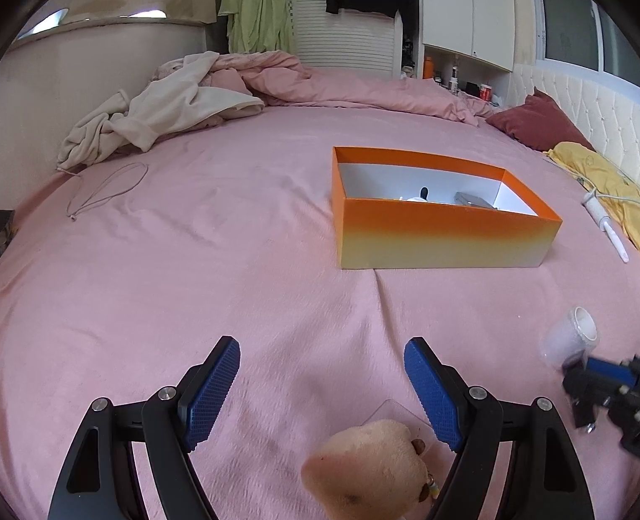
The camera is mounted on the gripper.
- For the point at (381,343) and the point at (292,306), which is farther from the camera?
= point at (292,306)
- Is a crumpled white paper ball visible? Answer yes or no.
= no
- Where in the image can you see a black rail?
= no black rail visible
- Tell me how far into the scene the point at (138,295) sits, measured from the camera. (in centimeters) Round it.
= 18
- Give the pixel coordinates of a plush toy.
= (368,473)
